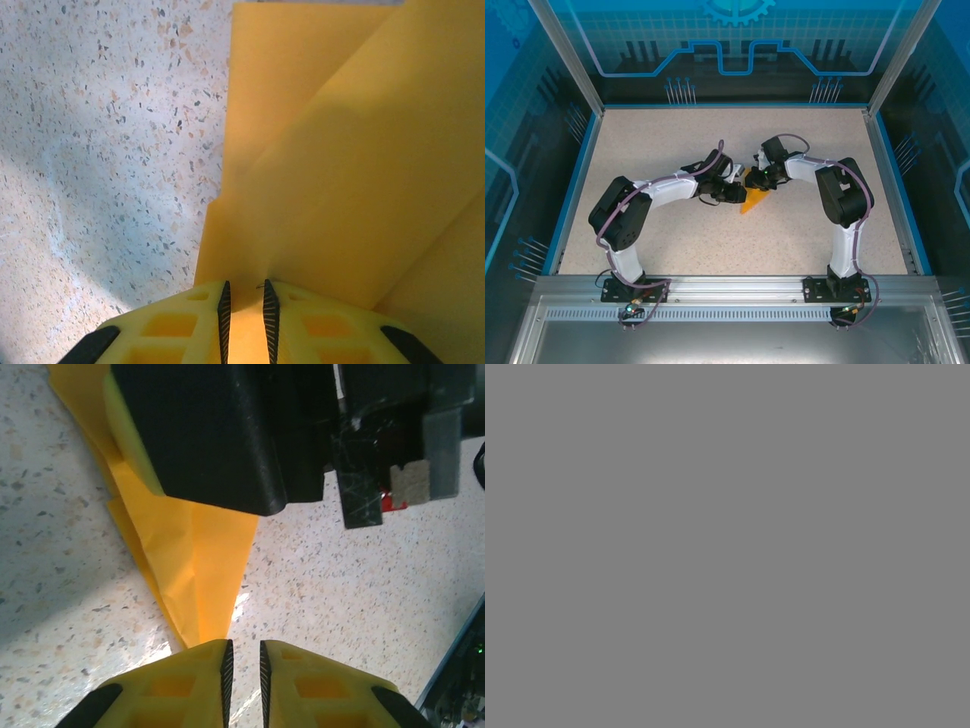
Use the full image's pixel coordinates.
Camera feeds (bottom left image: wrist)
Relative to the end effector, the paper located at (198, 563) falls on the left.
The distance between the lens and the paper located at (198, 563) is six inches.
